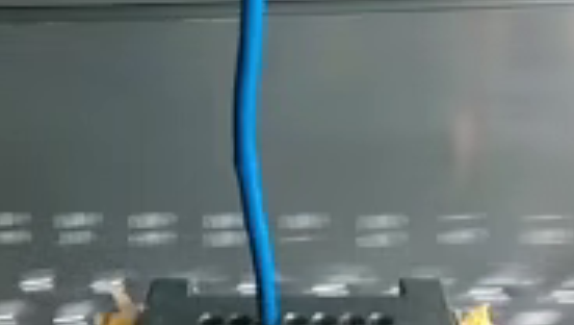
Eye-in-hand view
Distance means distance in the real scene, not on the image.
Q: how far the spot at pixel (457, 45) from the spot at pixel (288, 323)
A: 12.1 cm.
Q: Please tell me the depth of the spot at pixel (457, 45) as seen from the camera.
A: 22.3 cm.
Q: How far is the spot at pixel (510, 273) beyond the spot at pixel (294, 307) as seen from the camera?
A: 11.1 cm.
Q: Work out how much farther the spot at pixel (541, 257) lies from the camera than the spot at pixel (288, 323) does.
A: 11.2 cm.
